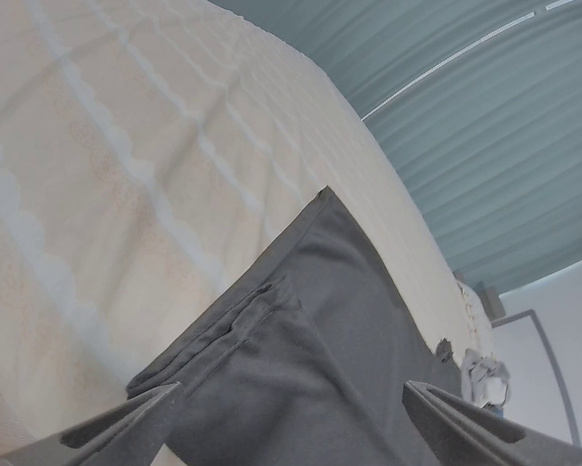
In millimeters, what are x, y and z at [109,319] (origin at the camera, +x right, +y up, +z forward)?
(-85, -37, 89)

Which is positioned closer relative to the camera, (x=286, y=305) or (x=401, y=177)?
(x=286, y=305)

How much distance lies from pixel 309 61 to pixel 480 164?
126.8cm

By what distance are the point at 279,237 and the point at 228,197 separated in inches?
2.17

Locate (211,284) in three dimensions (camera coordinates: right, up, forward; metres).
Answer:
(-0.049, -0.031, 0.142)

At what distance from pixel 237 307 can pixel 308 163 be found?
0.815ft

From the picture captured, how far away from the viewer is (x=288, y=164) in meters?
0.291

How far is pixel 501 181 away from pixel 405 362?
5.729 feet

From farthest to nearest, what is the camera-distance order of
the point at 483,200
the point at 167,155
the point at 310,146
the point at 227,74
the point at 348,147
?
1. the point at 483,200
2. the point at 348,147
3. the point at 310,146
4. the point at 227,74
5. the point at 167,155

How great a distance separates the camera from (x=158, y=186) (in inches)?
5.67

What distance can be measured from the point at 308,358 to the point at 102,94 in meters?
0.247

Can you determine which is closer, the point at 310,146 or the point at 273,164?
the point at 273,164

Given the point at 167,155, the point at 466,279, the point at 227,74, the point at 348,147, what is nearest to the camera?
the point at 167,155

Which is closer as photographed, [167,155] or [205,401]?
[205,401]

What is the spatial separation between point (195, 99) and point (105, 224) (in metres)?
0.167

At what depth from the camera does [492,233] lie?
146.9 cm

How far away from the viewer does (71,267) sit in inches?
3.40

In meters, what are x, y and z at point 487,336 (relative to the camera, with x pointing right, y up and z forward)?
(1.059, -0.510, 0.965)

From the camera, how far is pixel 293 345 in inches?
5.96

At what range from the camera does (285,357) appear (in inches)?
5.63

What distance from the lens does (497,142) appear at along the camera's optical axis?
1.243 metres

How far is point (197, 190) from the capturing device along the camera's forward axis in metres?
0.169

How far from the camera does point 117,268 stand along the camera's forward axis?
0.339 ft
